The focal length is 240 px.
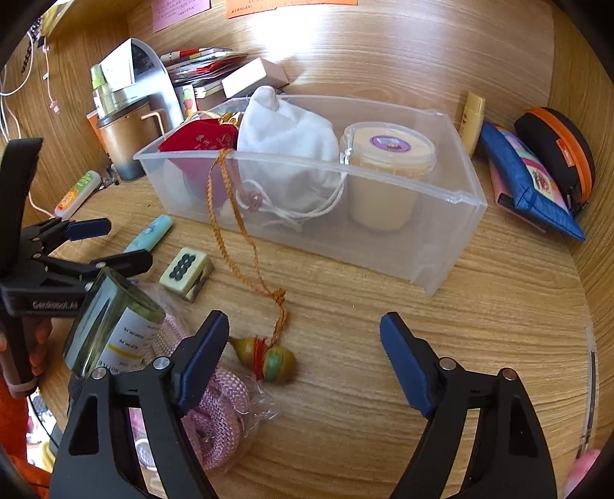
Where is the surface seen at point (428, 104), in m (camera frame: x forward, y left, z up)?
(0.265, -0.186, 0.223)

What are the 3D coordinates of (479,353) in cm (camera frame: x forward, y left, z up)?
(10.8, -11.1, -6.2)

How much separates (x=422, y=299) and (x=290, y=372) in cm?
9.5

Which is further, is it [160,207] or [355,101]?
[160,207]

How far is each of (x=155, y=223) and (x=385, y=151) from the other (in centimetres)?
19.9

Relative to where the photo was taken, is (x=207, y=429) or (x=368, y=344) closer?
(x=207, y=429)

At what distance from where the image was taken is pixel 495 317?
122 mm

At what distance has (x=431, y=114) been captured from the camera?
17.8 centimetres

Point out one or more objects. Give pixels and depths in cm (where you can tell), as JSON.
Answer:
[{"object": "mahjong tile", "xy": [187, 272], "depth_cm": 14.5}, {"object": "small gourd charm", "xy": [269, 357], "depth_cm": 10.5}, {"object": "clear plastic bin", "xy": [441, 246]}, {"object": "white pouch", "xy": [288, 142], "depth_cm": 13.5}]

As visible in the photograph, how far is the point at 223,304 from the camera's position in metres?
0.147

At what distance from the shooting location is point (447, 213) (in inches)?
3.70

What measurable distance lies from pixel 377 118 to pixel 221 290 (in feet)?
0.719

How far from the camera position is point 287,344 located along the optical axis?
12.7 centimetres

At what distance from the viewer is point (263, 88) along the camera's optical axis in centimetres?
13.4

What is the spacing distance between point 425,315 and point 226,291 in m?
0.130

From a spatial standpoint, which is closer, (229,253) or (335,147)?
(335,147)

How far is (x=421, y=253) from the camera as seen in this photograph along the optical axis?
0.400 ft

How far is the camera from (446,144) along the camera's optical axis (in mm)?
159
